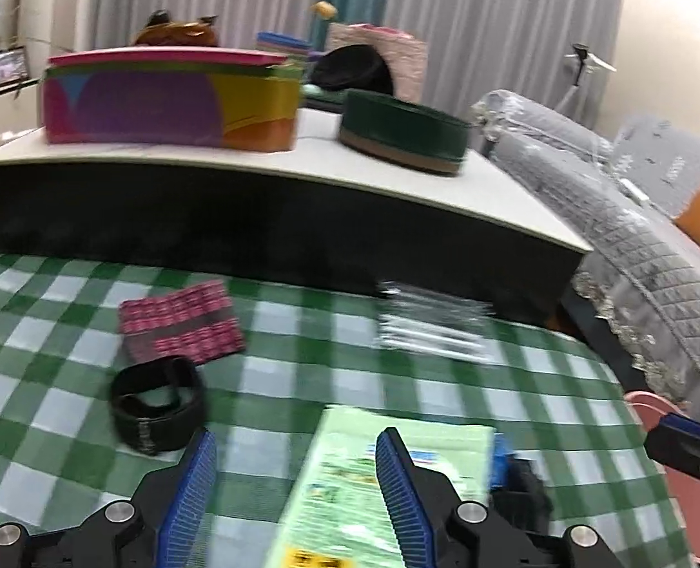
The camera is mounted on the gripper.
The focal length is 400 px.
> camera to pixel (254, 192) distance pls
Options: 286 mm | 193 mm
286 mm
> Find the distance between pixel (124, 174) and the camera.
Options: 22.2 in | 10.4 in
10.4 in
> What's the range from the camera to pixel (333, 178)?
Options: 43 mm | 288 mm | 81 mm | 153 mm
288 mm
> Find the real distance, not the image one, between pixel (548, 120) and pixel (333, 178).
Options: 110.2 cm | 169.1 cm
169.1 cm
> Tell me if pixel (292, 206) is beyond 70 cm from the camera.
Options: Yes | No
No
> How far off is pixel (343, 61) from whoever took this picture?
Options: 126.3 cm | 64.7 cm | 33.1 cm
64.7 cm
